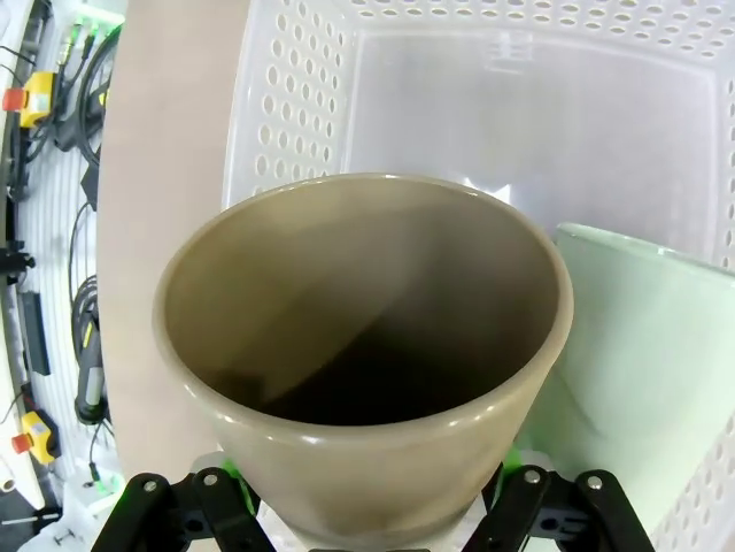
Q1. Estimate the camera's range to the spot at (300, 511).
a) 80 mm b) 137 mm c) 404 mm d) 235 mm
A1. a) 80 mm

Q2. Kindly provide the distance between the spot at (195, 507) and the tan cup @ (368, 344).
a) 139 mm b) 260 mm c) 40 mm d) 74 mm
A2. d) 74 mm

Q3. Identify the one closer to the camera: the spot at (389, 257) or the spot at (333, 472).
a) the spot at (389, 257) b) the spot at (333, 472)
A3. b) the spot at (333, 472)

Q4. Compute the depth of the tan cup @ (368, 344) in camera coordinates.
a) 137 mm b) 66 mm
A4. a) 137 mm

